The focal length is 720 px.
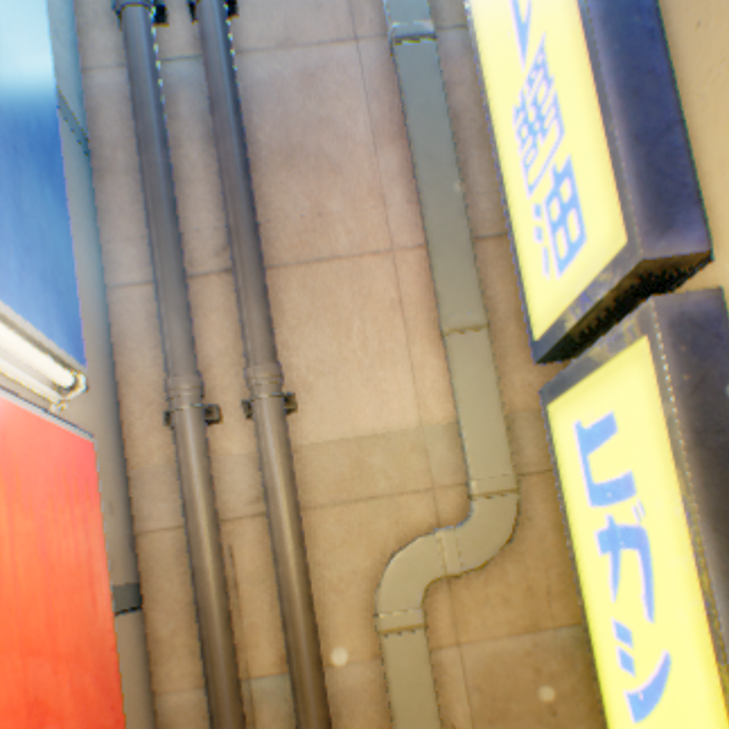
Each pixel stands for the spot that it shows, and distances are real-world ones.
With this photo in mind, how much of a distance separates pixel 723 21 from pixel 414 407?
2627mm

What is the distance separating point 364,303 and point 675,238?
2.25 metres

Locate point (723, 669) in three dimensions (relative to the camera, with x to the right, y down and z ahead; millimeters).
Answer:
(1419, 1213, 2715)

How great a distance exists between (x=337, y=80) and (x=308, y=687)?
4087mm

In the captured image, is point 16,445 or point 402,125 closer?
point 16,445

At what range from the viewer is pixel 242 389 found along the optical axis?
477 cm

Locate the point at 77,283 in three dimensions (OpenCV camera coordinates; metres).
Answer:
(-1.56, -0.41, 4.02)

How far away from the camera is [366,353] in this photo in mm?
4880

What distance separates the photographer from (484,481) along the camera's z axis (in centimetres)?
456

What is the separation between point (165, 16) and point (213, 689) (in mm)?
4560

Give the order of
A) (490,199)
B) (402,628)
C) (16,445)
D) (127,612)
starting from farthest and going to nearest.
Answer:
(490,199) > (402,628) > (127,612) > (16,445)

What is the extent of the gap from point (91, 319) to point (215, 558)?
1609 millimetres

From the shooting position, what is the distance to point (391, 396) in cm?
481

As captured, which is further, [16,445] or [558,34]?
[558,34]

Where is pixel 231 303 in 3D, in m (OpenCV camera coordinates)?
(-0.89, -0.37, 4.93)

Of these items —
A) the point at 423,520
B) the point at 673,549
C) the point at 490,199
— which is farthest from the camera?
the point at 490,199

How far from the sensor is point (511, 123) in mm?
4635

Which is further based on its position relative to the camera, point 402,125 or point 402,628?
point 402,125

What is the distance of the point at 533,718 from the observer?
4280 mm

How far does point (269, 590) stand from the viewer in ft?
14.5

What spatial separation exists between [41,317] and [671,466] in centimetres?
285

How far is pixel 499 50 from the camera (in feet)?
15.4

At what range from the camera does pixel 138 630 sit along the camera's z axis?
13.6 feet
